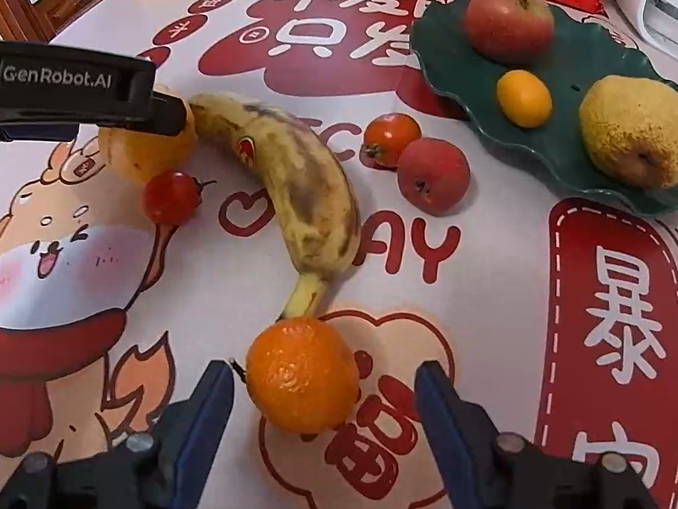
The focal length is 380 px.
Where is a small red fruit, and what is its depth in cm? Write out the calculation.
Location: (434, 170)
Edge pixels: (400, 158), (466, 191)
Size in the image = sqrt((466 - 400)^2 + (191 - 158)^2) = 74 px
Real size: about 3.2 cm
Depth = focal length * real size / size in the image = 380 * 3.2 / 74 = 16.4 cm
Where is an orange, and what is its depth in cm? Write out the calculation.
Location: (303, 377)
Edge pixels: (267, 329), (339, 425)
Size in the image = sqrt((339 - 267)^2 + (425 - 329)^2) = 120 px
Real size: about 3.9 cm
Depth = focal length * real size / size in the image = 380 * 3.9 / 120 = 12.3 cm
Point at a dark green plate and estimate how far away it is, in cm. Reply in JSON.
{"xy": [582, 56], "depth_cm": 22.2}
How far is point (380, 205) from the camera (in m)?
0.177
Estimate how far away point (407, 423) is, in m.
0.131
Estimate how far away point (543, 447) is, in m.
0.119
